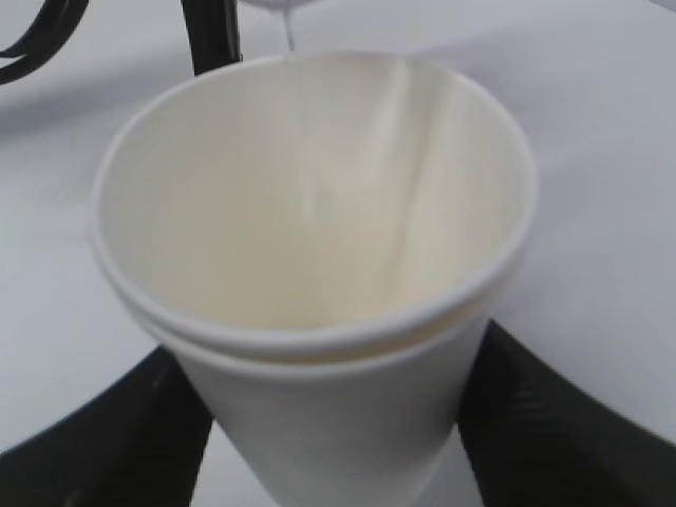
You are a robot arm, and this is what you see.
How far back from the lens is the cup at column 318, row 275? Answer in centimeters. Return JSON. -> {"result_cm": 15.2}
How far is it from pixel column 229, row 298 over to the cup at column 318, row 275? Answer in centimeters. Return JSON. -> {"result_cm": 2.9}
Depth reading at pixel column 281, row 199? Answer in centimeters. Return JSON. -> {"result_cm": 13.2}
